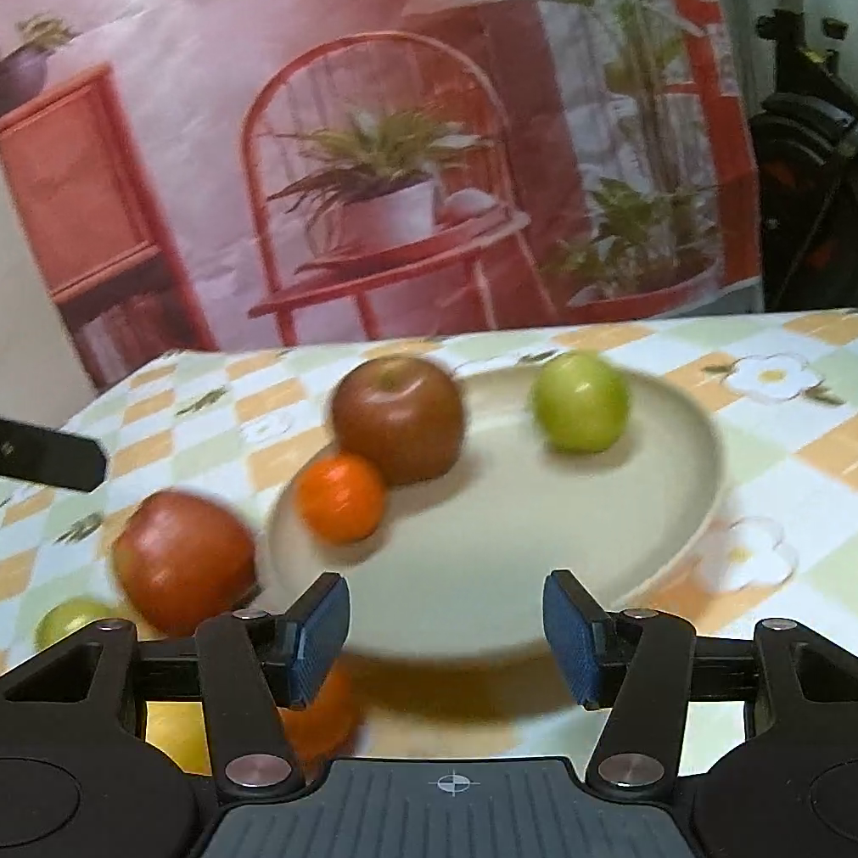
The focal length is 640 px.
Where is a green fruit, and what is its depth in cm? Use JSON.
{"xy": [581, 396], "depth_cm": 27.2}
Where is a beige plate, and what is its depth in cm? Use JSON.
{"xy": [463, 553], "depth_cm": 25.5}
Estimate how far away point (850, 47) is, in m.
0.989
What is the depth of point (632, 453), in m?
0.276
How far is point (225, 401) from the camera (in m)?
0.496
